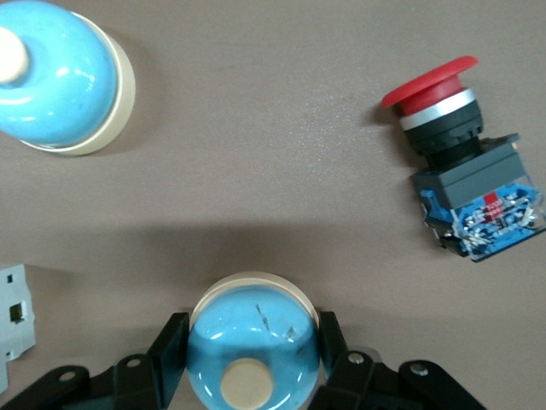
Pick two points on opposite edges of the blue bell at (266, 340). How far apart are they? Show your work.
Real span ≈ 5.3 cm
Endpoints: (188, 340), (317, 340)
Span in the image = 317 - 188 = 129 px
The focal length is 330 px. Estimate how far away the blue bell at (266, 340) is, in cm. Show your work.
Depth = focal length · real span / span in the image = 330 · 5.3 / 129 = 13.6 cm
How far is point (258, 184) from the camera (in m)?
0.159
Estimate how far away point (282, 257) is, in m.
0.161
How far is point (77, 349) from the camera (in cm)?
16.6
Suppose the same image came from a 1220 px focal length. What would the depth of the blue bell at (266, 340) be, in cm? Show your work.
Depth = focal length · real span / span in the image = 1220 · 5.3 / 129 = 50.1 cm
